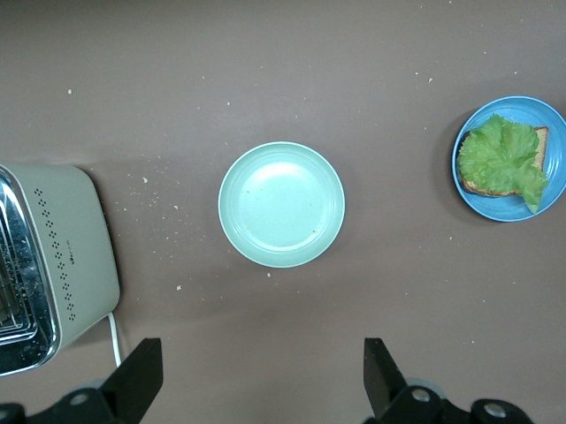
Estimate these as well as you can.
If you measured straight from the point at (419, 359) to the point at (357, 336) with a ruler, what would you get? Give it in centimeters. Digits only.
12.0
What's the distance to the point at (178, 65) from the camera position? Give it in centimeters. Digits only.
53.2
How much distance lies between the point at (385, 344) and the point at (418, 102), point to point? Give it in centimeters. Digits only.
41.1
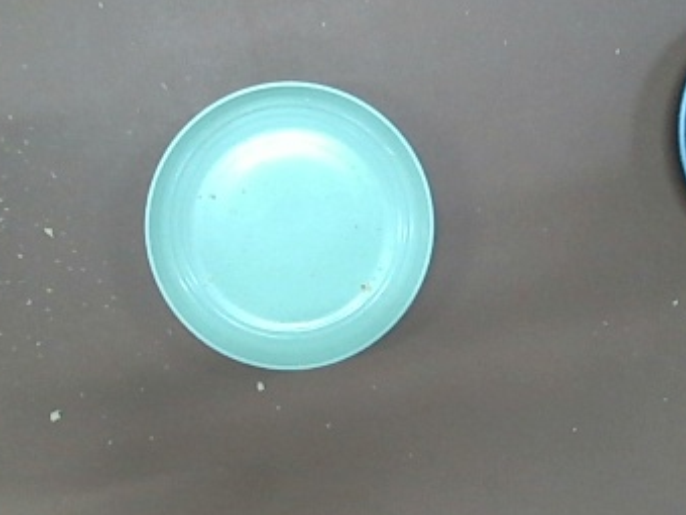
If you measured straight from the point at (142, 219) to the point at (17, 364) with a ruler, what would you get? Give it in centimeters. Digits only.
14.0
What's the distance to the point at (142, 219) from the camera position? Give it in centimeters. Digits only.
55.0
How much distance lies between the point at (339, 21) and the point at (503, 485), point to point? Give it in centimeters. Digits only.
36.2
